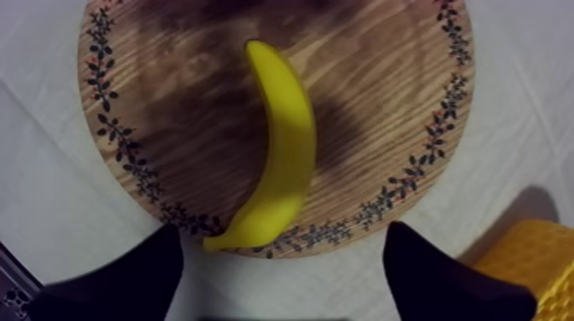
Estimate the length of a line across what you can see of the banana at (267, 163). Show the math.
Real span ≈ 12.4 cm
Endpoints: (250, 247), (289, 63)
Span in the image = √((289 − 250)² + (247 − 63)²) = 188 px
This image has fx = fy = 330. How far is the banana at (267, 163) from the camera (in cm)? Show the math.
Distance from the camera = focal length × real span ÷ span in the image = 330 × 12.4 ÷ 188 = 21.8 cm
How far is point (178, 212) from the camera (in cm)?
22.9
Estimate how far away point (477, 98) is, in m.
0.252
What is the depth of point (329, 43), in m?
0.224
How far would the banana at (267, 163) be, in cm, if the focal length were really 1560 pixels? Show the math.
Distance from the camera = focal length × real span ÷ span in the image = 1560 × 12.4 ÷ 188 = 102.9 cm
